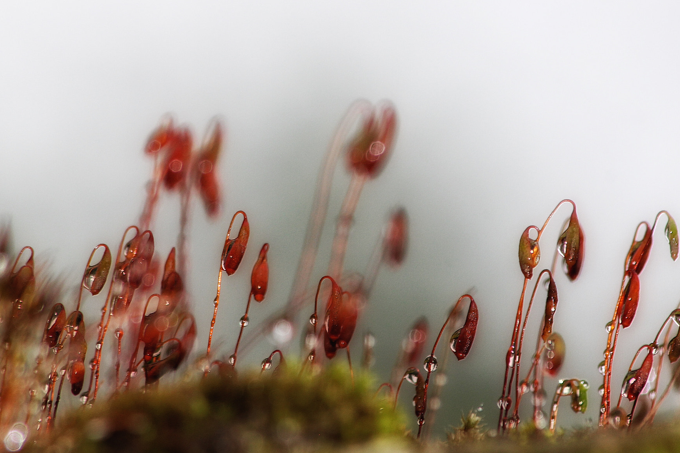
Question: What's the real length of the thin red seta at (526, 269), longest dimension, in mm?
Answer: Approximately 11 mm

